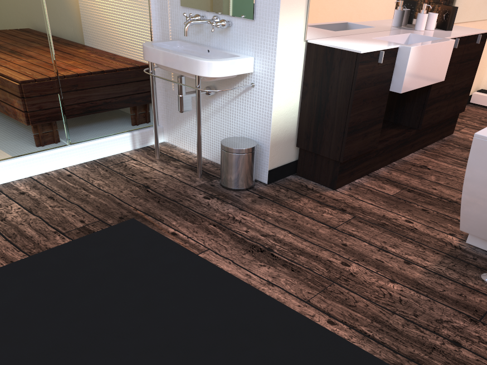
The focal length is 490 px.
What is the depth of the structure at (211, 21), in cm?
277.4
